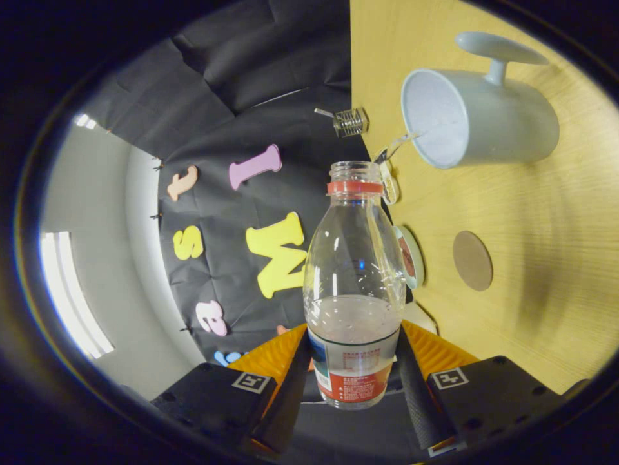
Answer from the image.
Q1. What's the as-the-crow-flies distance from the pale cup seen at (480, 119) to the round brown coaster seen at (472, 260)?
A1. 25.0 cm or so.

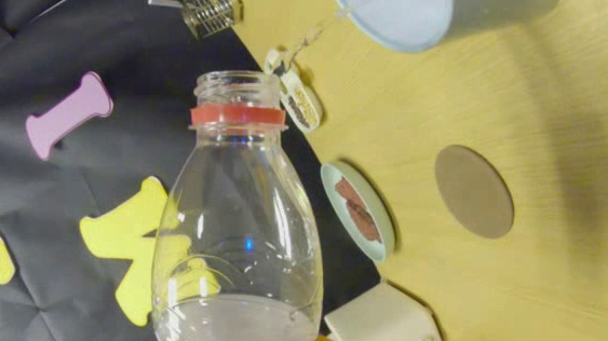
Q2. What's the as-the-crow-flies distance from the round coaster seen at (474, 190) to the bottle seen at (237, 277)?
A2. 26.1 cm or so.

